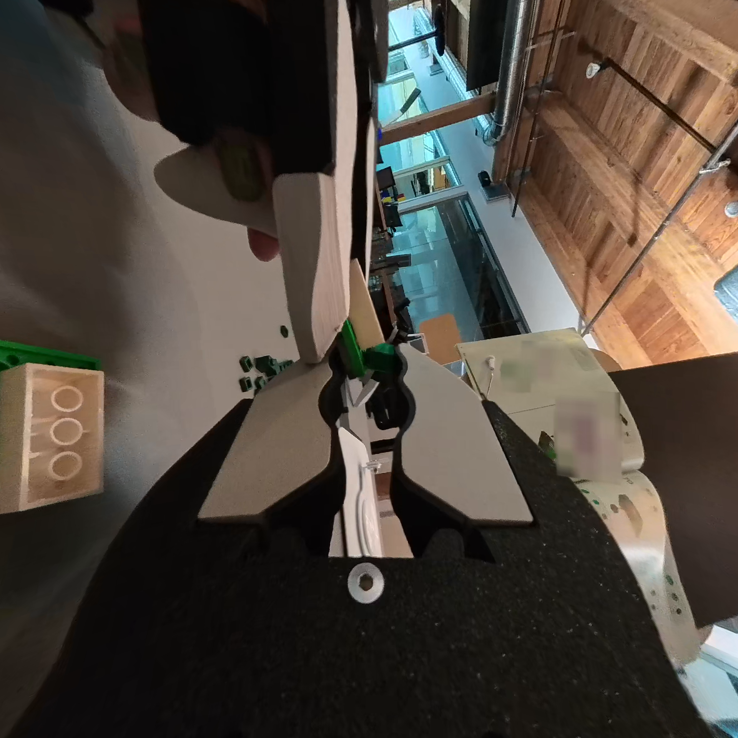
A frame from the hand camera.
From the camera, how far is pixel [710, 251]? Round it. About 9 feet
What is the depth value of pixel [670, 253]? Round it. About 9 feet
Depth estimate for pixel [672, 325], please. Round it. About 10 feet
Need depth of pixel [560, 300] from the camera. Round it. About 14 feet
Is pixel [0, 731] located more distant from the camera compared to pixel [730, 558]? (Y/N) N
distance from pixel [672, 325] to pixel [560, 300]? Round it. About 4 feet
